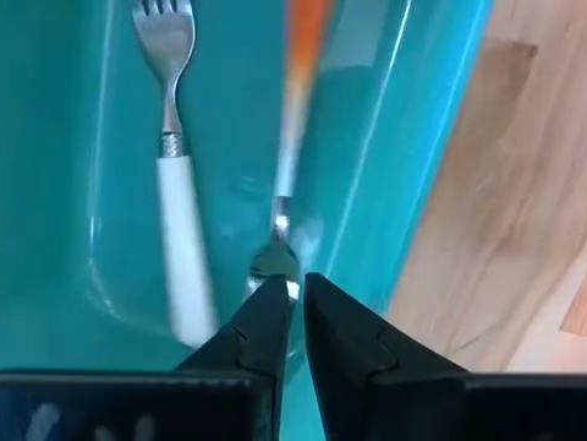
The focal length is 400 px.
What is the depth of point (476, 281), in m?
0.156
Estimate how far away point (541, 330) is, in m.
0.157
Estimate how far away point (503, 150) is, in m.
0.142
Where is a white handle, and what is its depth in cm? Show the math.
Pixel: (188, 282)
Opposite edges: (165, 254), (203, 249)
Apparent size = √((203 − 165)² + (254 − 249)²) = 38 px
Actual size ≈ 1.6 cm
Distance from the camera = focal length × actual size ÷ apparent size = 400 × 1.6 ÷ 38 = 16.8 cm
